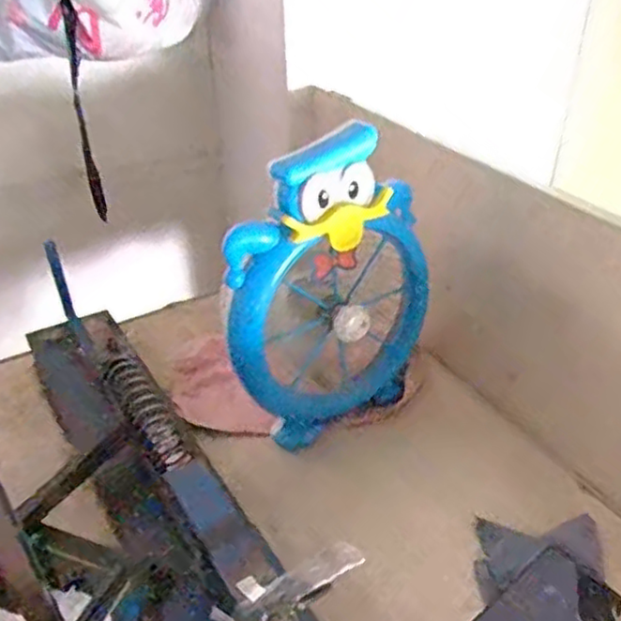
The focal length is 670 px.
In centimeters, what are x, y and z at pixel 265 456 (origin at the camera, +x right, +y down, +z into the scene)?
(-4.9, 15.9, 72.8)

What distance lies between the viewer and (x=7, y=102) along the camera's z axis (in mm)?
1105

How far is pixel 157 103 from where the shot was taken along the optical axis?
1.167 metres

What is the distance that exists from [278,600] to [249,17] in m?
1.009

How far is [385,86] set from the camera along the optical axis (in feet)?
3.779

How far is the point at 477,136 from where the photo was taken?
1402mm

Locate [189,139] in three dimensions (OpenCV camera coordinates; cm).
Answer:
(-22.1, -31.3, 127.5)

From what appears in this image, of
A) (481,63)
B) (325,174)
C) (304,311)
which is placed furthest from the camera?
(481,63)

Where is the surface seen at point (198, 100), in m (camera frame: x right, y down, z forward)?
(-0.194, -0.366, 1.218)

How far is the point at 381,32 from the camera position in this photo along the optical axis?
107.8 cm

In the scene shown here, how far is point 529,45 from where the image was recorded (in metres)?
1.360

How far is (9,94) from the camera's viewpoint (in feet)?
3.560

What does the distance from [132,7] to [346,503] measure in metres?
0.625

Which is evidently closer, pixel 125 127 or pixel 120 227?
pixel 125 127

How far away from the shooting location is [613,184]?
2.023 meters

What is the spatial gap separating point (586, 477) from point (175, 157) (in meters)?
0.941

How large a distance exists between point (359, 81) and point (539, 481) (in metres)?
0.710

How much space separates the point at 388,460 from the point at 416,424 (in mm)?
50

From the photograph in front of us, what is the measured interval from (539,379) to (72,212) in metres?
0.901

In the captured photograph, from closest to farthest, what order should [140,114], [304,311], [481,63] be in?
[304,311] < [140,114] < [481,63]

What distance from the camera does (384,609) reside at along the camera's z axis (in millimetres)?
565

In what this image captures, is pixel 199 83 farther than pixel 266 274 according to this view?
Yes
